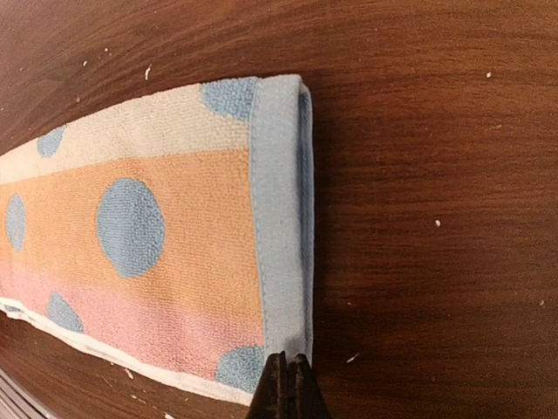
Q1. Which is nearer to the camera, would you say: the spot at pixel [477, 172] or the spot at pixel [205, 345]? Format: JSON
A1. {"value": "spot at pixel [477, 172]"}

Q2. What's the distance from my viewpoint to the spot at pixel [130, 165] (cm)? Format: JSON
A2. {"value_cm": 11.6}

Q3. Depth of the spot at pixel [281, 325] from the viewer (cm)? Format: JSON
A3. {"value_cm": 9.7}

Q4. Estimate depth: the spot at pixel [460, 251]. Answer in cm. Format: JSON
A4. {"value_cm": 8.8}

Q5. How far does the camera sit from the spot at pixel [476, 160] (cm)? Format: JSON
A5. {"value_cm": 8.7}

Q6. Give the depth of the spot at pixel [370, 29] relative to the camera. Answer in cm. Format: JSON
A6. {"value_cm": 9.7}

